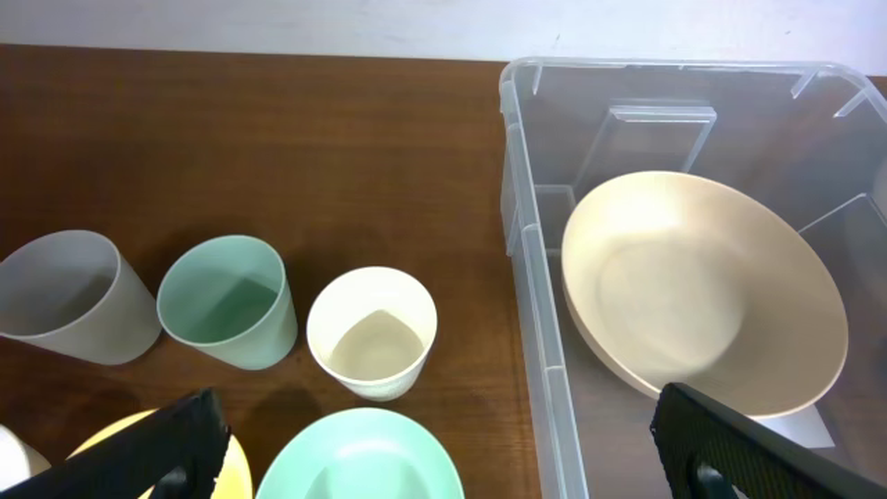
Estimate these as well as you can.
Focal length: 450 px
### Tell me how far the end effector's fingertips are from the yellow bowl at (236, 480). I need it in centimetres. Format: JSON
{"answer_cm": 25.4}

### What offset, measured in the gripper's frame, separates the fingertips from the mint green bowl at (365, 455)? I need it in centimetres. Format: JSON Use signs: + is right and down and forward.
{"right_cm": -5.3, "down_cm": 18.5, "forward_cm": 14.0}

